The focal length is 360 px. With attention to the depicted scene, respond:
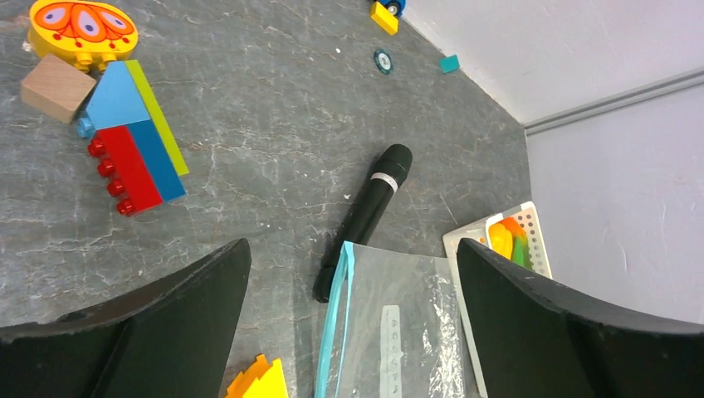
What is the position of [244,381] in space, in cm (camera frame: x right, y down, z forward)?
(-9.6, 15.5, 30.3)

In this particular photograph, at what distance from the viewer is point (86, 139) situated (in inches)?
10.72

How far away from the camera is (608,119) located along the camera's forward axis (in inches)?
32.96

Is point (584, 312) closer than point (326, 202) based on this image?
Yes

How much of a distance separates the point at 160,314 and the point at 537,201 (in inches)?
38.13

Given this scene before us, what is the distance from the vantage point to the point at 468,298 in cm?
13.3

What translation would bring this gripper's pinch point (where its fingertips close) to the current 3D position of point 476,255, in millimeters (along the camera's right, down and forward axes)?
(43, 1, -24)

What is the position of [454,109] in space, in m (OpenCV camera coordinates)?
(0.185, -0.173, 0.686)

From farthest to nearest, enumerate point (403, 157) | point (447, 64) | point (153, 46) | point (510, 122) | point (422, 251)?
1. point (510, 122)
2. point (447, 64)
3. point (422, 251)
4. point (403, 157)
5. point (153, 46)

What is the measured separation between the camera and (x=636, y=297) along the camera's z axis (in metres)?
0.720

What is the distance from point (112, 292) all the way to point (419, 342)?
37.7 cm

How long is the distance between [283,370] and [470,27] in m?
0.648

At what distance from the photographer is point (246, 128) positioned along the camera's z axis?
0.370 m

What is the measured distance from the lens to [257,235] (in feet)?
1.173

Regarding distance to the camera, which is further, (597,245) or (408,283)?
(597,245)

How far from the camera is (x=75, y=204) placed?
10.27 inches

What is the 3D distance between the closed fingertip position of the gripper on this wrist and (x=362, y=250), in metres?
0.298

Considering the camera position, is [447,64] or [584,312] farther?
[447,64]

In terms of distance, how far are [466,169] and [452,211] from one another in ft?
0.353

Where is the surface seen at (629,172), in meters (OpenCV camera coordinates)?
(0.598, -0.060, 0.781)

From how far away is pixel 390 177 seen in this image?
456 mm

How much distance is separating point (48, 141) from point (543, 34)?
754 mm

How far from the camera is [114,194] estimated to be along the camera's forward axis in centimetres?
26.5

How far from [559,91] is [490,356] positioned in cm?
88.4

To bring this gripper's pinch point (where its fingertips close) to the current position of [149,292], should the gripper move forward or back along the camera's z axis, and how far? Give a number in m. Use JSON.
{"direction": "back", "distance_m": 0.060}

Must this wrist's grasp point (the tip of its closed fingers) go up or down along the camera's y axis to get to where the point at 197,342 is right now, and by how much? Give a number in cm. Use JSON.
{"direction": "down", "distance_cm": 2.1}

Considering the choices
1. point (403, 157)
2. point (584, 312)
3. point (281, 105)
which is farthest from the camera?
point (403, 157)
